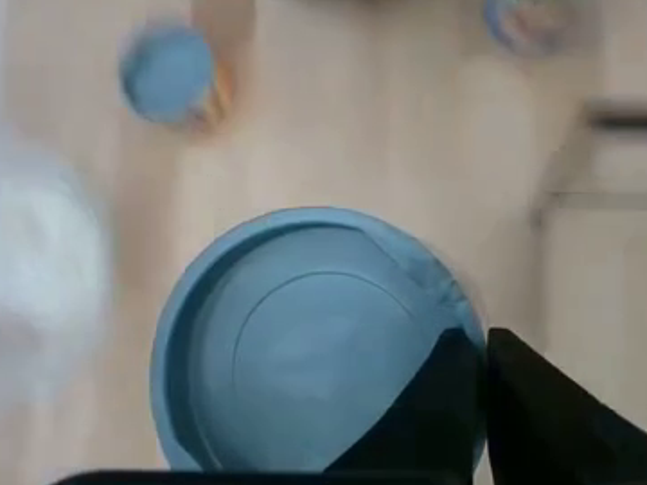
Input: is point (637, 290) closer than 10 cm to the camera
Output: No.
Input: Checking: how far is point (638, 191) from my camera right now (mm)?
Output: Around 344 mm.
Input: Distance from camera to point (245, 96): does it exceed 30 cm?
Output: Yes.
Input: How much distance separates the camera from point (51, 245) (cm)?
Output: Around 41.3 cm.
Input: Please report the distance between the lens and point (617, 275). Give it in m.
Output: Around 0.300 m.
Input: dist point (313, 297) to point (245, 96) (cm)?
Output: Around 31.8 cm.
